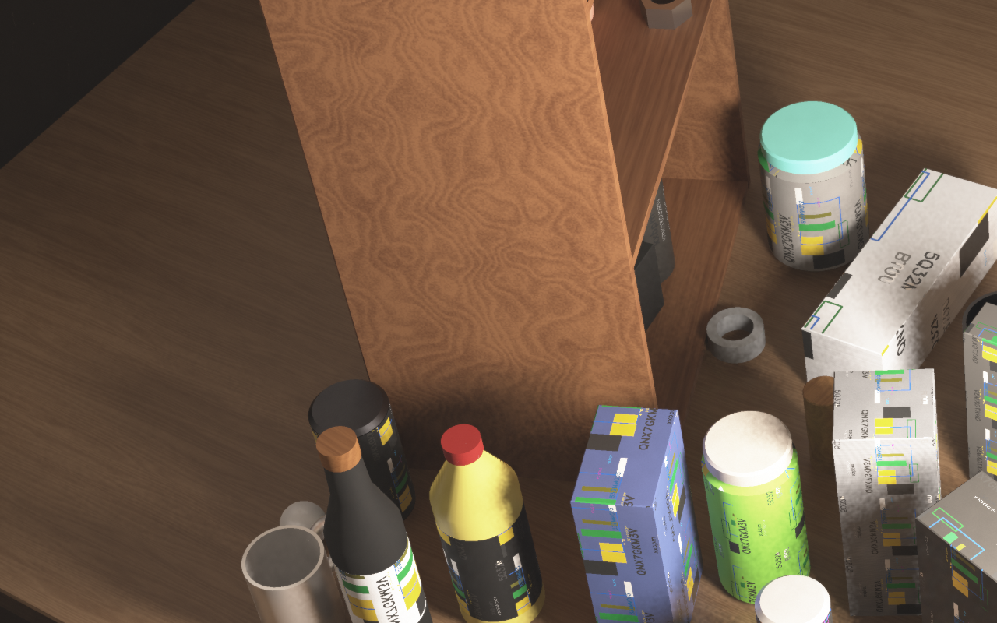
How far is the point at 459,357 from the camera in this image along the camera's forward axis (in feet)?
6.24

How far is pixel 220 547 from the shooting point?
6.526ft

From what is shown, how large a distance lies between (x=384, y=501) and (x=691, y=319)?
0.42 m

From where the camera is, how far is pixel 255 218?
228.7 centimetres

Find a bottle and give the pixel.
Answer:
(485, 533)

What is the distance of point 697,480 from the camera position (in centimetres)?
195.5

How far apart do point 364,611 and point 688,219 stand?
544mm

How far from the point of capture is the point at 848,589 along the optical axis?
180.7 cm

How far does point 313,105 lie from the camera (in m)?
1.75

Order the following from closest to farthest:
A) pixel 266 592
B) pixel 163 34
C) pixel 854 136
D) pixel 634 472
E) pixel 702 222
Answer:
pixel 634 472
pixel 266 592
pixel 854 136
pixel 702 222
pixel 163 34

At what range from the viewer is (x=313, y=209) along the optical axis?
2.28m

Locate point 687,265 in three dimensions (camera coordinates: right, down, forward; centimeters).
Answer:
(16.8, -4.1, 212.7)

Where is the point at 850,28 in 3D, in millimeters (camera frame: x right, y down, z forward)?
(345, -278, 2344)

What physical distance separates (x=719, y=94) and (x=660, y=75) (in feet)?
0.65

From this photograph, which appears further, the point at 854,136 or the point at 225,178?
the point at 225,178

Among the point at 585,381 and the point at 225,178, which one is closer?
the point at 585,381

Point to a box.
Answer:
(906,279)

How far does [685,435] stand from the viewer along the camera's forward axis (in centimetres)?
199.2

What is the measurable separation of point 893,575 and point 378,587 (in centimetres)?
38.6
